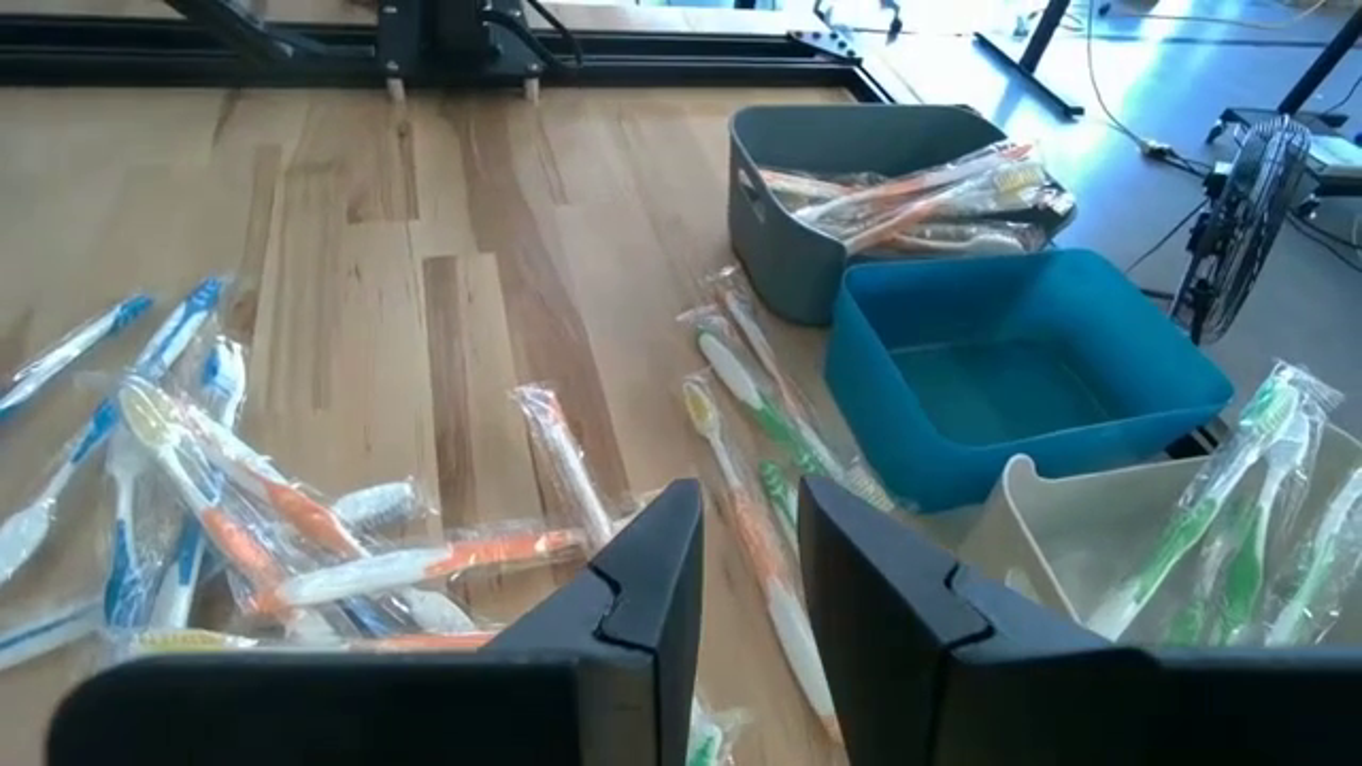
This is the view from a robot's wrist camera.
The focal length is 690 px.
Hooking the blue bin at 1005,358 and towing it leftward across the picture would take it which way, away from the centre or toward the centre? toward the centre
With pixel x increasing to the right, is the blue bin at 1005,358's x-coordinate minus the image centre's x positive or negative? positive
